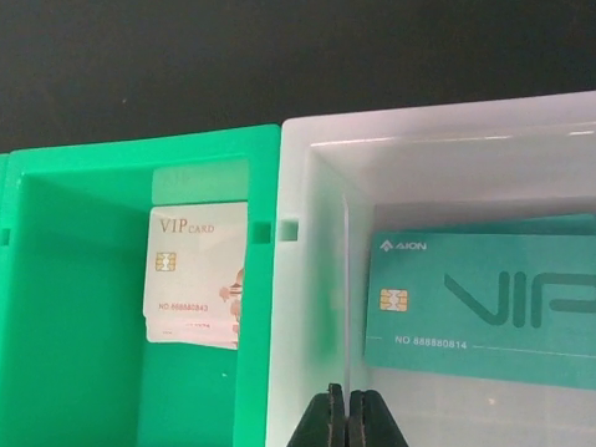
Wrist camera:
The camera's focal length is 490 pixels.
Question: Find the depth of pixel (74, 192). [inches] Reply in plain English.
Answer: It's 8.4 in away.

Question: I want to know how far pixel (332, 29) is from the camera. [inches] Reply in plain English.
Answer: Roughly 9.7 in from the viewpoint.

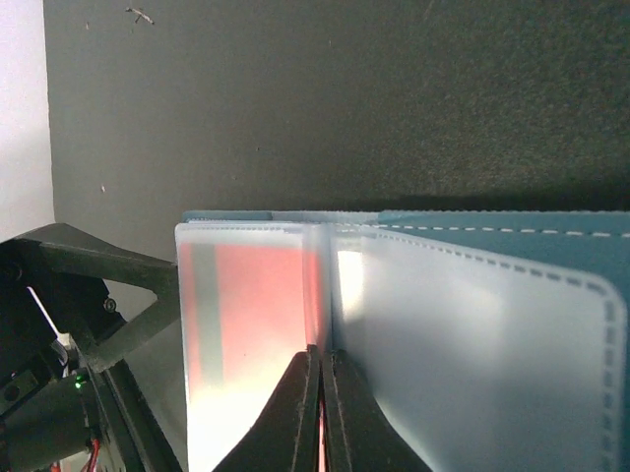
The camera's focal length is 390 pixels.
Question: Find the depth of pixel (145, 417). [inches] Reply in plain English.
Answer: It's 10.0 in away.

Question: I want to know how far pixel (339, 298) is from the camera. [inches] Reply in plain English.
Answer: Roughly 3.4 in from the viewpoint.

